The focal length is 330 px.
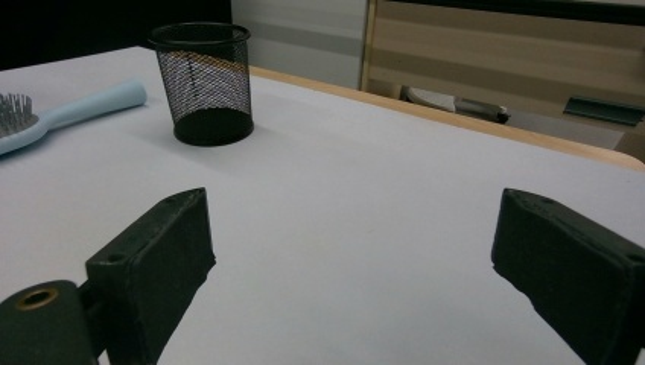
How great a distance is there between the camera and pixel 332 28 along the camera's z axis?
1444 millimetres

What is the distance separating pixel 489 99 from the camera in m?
1.31

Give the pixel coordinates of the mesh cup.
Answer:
(204, 81)

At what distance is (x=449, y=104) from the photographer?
182.8cm

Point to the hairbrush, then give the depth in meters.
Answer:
(69,110), 0.342 meters

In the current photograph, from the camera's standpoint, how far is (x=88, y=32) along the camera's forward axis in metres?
1.25

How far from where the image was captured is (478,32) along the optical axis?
1204 millimetres

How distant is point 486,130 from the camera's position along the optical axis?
0.43 m

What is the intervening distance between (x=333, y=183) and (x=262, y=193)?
61mm

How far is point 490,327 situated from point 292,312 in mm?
107

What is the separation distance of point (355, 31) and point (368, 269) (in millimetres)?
1395

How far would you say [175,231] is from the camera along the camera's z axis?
76mm

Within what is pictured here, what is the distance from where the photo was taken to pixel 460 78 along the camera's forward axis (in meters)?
1.32

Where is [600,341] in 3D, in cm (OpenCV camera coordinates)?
(5.6, 3.2, 6.6)

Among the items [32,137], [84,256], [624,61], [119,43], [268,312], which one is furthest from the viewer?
[119,43]

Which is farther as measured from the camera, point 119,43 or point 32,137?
point 119,43

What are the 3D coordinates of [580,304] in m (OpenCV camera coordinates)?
(0.056, 0.026, 0.070)

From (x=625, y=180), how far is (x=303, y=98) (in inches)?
14.14

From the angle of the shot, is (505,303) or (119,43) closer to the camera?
(505,303)
